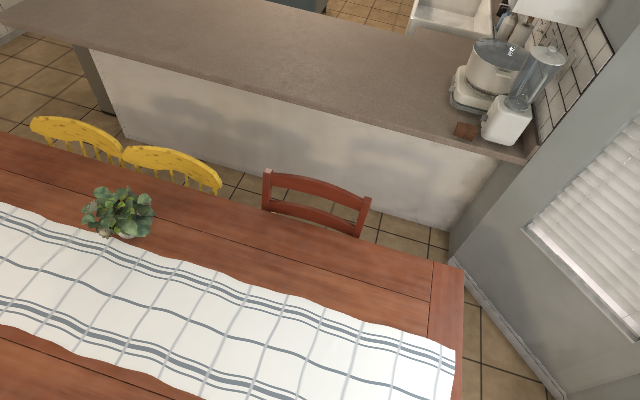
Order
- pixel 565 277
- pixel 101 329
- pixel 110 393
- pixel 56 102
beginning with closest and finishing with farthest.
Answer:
1. pixel 110 393
2. pixel 101 329
3. pixel 565 277
4. pixel 56 102

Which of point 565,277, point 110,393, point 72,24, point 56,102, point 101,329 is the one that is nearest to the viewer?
point 110,393

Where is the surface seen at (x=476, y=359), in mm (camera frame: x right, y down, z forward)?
(841, 857, 1916)

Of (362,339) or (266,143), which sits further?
(266,143)

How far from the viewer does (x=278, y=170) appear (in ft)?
8.010

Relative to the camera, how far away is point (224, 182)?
97.73 inches

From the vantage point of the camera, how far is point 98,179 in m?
1.431

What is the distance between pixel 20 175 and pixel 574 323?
243.0 cm

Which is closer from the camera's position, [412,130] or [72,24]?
[412,130]

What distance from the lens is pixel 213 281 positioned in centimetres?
121.7

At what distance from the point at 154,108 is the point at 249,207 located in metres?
1.354

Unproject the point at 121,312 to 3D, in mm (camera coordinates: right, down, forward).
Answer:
(-624, 354, 1121)

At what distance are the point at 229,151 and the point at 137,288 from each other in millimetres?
1407

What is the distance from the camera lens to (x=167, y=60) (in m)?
1.731

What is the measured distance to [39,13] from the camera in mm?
1866

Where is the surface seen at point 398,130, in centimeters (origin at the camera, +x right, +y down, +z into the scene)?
(36.0, -31.8, 163.4)

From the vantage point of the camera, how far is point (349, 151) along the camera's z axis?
7.002 ft

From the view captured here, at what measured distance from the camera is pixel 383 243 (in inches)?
91.05

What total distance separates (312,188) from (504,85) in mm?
1031

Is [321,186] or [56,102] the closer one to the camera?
[321,186]

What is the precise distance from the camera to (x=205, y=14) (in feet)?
6.732

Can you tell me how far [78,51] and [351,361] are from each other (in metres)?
2.592

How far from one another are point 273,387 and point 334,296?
0.342 metres
